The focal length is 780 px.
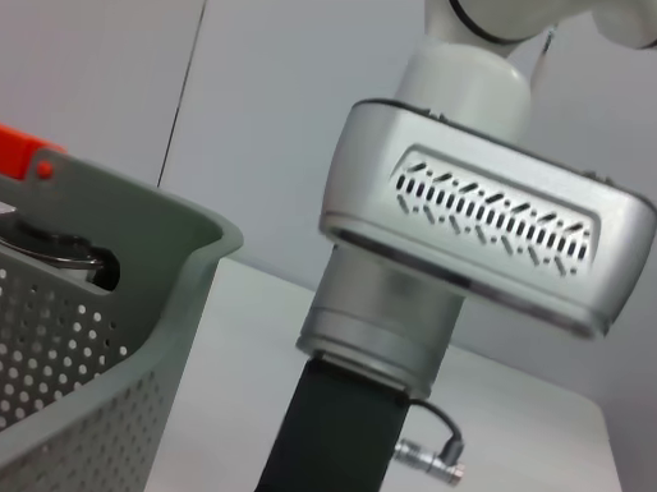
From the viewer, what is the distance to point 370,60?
829 millimetres

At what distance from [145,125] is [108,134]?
46 mm

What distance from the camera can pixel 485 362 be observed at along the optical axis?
871 millimetres

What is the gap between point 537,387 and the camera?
2.781ft

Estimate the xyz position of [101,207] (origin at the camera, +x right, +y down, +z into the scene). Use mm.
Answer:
(-114, -19, 391)

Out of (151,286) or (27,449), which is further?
(151,286)

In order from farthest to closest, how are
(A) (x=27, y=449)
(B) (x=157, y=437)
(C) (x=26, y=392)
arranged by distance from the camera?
(C) (x=26, y=392) → (B) (x=157, y=437) → (A) (x=27, y=449)

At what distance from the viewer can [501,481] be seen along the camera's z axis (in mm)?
624

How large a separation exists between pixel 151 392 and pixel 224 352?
0.37m

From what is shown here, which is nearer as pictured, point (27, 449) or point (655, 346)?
point (27, 449)

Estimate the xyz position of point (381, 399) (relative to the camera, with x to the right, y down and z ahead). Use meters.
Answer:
(0.021, 0.062, 0.315)

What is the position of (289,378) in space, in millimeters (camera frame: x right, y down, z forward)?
(-34, 115, 671)

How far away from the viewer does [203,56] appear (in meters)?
0.85

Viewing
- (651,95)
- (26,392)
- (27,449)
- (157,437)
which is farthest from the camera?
(651,95)

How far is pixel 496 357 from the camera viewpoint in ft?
2.90

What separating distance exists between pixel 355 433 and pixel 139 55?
651mm

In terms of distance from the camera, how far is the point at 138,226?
0.39 metres

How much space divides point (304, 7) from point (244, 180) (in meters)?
0.20

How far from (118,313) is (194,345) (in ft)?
0.94

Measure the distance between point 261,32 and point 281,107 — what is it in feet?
0.27

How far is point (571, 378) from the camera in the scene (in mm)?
871

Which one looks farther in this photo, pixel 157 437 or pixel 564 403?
pixel 564 403

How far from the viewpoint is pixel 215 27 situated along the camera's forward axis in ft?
2.76
